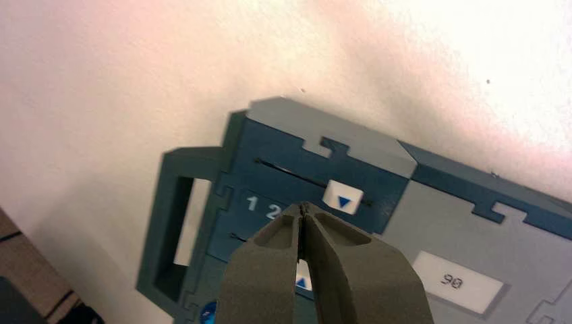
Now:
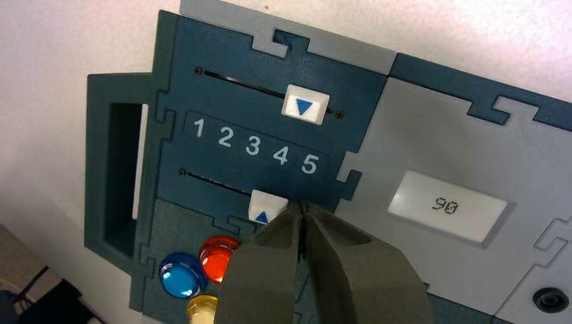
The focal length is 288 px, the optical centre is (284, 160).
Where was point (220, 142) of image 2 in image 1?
[268, 215]
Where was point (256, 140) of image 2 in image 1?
hidden
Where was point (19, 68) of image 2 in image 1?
[80, 119]
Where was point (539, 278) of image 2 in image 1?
out of view
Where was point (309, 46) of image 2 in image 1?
[349, 151]
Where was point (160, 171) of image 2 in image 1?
[214, 233]
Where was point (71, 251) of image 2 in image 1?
[101, 281]
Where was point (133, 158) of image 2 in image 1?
[184, 214]
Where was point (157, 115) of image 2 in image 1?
[217, 189]
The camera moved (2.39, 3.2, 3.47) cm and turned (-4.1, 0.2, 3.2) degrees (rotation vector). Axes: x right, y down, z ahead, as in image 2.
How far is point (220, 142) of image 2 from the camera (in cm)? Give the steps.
Same point in image 1: (268, 215)
Lens distortion: small
Without the rotation = (268, 215) rotated by (4.1, -0.2, -3.2) degrees = (270, 195)
Disparity in y = 195 - 142 = 53 px
Pixels from centre = 195 - 160 = 35 px
Depth = (focal length * move down - pixels from centre * move ahead) / disparity = (288 * 3.2 - 35 * 3.47) / 53 = (921.6 - 121.45) / 53 = 800.15 / 53 = 15.1 cm
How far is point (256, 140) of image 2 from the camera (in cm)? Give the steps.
Same point in image 1: hidden, so can't triangulate
Estimated depth ~ 14.4 cm
